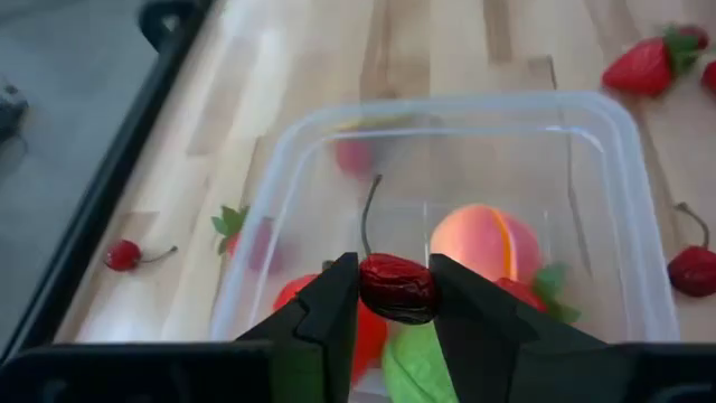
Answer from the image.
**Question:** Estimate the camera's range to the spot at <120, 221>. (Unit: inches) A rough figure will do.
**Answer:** 12 in.

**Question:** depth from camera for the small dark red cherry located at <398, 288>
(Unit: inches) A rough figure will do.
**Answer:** 4 in.

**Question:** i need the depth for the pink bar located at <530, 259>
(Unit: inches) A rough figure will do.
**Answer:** Not in view.

